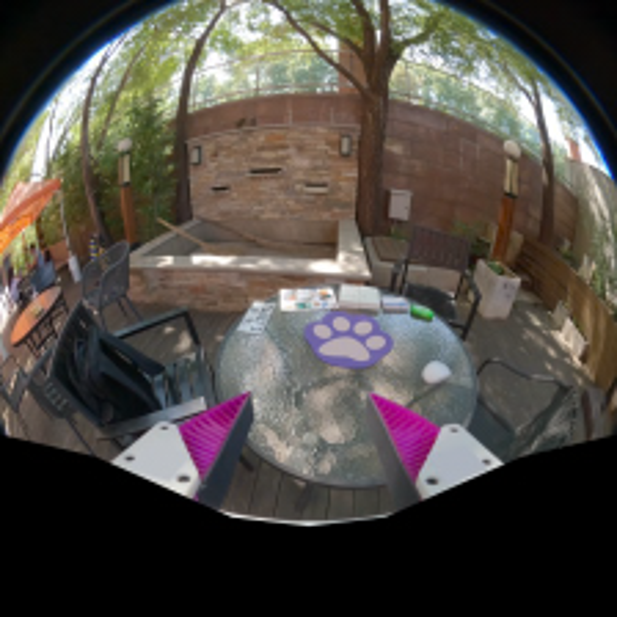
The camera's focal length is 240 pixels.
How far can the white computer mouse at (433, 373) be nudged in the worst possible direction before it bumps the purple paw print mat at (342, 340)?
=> Around 12 cm.
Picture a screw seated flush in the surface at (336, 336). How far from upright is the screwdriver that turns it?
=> Around 2°.
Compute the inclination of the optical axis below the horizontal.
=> Around 32°.
